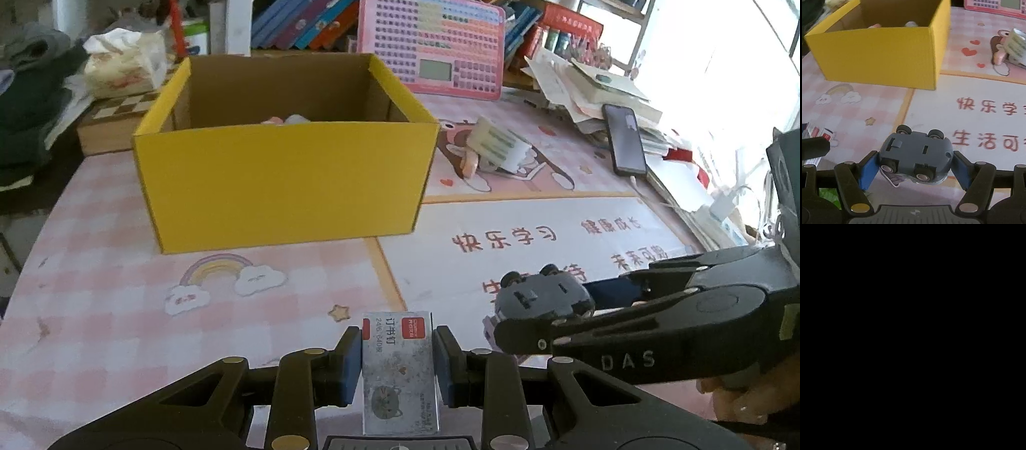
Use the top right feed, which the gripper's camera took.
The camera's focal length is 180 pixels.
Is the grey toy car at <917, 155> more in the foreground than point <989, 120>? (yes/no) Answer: yes
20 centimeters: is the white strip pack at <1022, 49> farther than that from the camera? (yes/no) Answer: yes
